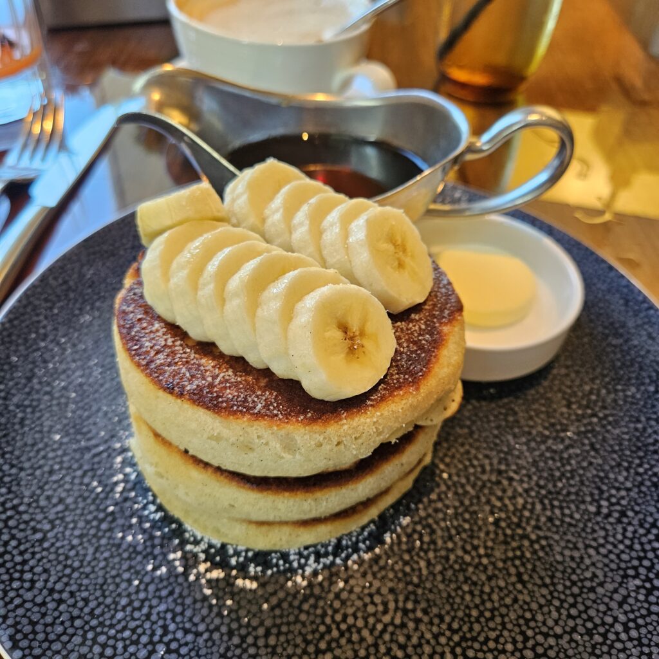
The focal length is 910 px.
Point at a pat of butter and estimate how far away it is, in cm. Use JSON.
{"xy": [489, 286], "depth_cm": 35.6}
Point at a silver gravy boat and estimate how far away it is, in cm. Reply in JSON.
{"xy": [349, 117], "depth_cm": 38.4}
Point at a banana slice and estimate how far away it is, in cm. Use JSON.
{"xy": [250, 295], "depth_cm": 26.1}
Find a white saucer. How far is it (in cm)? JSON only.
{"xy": [544, 309], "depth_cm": 36.1}
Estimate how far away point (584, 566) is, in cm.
27.9
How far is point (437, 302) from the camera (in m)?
0.30
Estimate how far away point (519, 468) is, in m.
0.30
